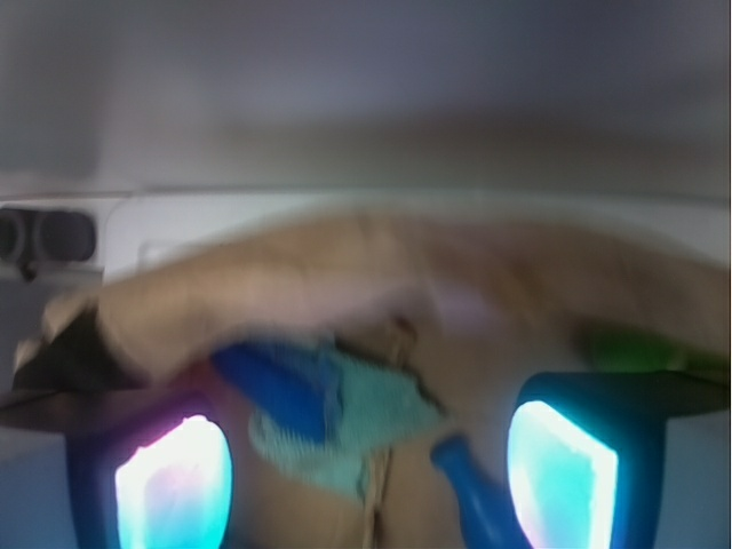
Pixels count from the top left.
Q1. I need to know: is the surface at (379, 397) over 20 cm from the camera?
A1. nope

